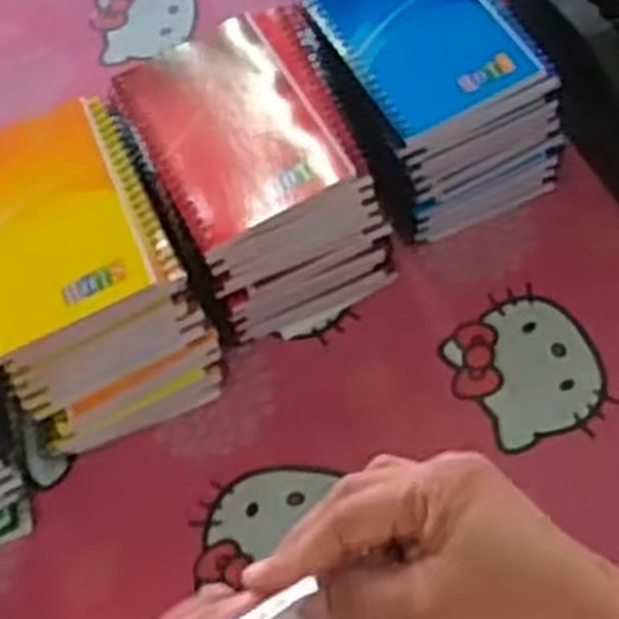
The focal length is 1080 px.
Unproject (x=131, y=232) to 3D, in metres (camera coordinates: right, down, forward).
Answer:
(-0.084, -0.038, 0.525)

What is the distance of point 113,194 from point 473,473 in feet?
0.819

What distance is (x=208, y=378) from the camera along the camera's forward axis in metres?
0.578

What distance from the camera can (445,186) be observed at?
57.0 centimetres

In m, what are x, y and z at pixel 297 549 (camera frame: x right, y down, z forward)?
(-0.003, 0.081, 0.385)

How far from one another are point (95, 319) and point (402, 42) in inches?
8.20

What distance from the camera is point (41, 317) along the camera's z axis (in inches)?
20.21

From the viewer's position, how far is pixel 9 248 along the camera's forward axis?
1.748 feet

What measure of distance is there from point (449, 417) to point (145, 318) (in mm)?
160

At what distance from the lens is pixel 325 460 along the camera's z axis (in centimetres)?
56.2

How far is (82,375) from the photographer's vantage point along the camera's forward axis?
54.8 cm

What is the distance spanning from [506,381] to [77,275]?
0.724ft

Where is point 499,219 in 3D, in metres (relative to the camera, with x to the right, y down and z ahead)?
(0.108, -0.051, 0.605)

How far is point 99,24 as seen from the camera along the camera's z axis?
74.9 cm

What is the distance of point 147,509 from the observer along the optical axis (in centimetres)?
56.8

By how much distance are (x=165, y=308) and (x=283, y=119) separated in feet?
0.360

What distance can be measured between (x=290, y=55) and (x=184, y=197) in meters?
0.100

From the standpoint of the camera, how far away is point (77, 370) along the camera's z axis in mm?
544
